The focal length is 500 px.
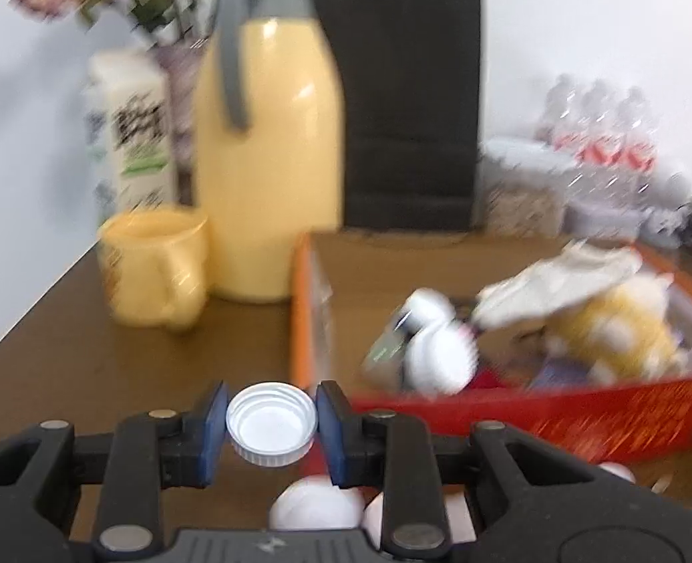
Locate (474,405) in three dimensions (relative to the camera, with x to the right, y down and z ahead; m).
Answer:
(0.062, 0.058, 0.225)

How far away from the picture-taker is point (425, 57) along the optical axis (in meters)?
0.51

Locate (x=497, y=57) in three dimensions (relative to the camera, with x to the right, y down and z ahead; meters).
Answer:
(0.216, -0.302, 0.616)

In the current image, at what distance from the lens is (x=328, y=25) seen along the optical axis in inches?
19.75

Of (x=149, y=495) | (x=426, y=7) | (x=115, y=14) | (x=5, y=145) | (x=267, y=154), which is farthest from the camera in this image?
(x=5, y=145)

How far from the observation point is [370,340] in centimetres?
39.8

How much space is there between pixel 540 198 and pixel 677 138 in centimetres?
36.8

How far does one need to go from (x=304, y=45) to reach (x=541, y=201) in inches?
13.09

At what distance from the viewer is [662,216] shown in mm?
672

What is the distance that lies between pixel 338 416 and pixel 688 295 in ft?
1.24

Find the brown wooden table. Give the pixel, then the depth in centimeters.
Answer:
(31, 352), 34.8 centimeters

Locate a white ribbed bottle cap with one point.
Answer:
(271, 423)

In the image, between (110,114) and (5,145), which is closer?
(110,114)

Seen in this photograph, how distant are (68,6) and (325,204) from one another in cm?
32.3

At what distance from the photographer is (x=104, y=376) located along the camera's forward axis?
332 mm

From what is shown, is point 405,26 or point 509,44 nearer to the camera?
point 405,26

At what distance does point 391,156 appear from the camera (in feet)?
1.82

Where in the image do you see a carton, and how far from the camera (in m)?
[134, 138], 0.463 m

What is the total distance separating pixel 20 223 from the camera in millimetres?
667

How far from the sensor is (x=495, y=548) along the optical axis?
5.8 cm
